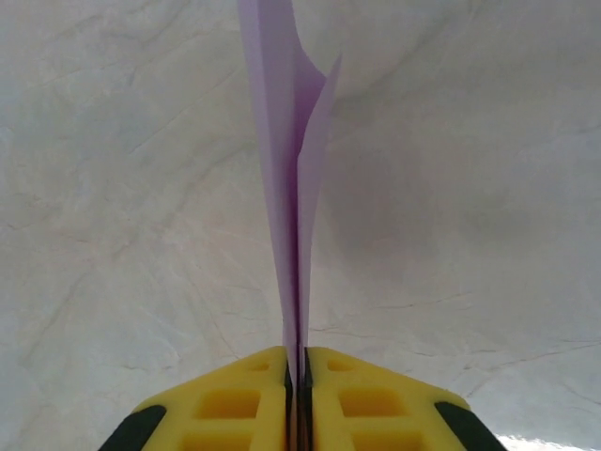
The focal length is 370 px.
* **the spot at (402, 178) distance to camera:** 17.6 centimetres.
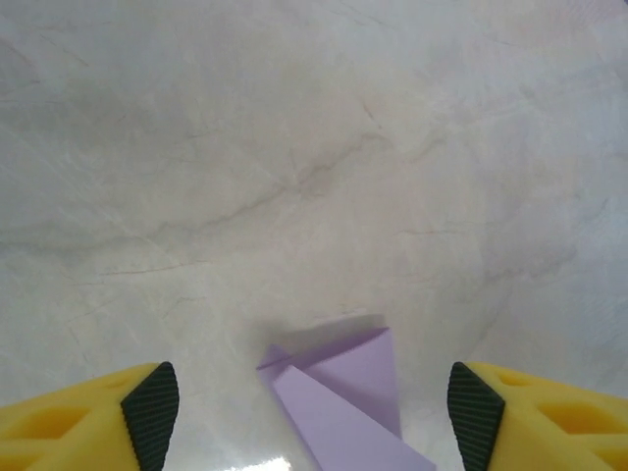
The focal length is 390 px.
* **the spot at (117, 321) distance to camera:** 15.0 centimetres.
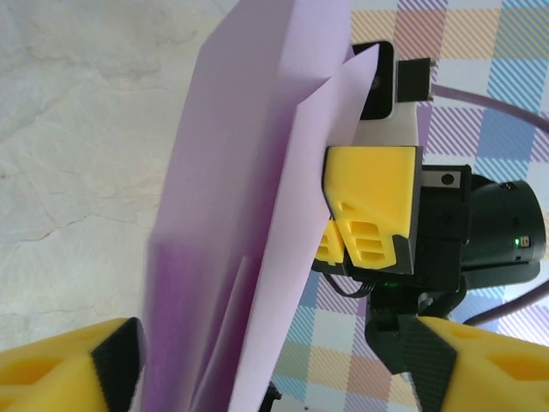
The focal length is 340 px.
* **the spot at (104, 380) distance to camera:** 7.1 centimetres.
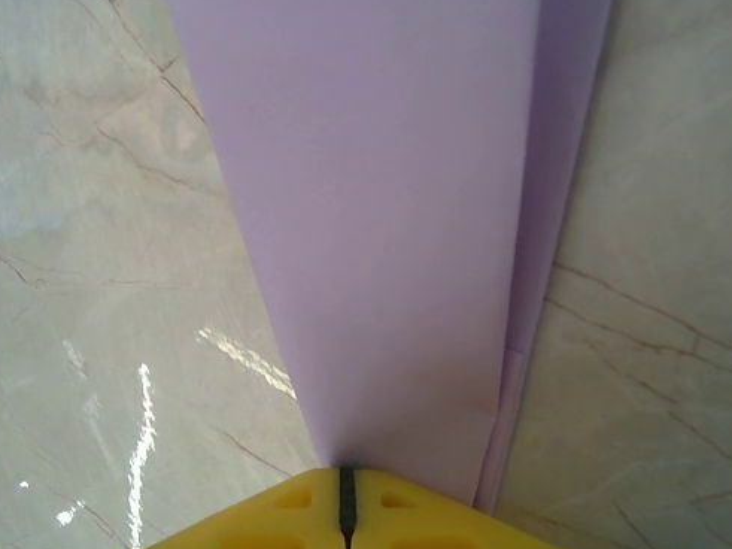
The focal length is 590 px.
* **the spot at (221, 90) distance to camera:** 8.3 centimetres.
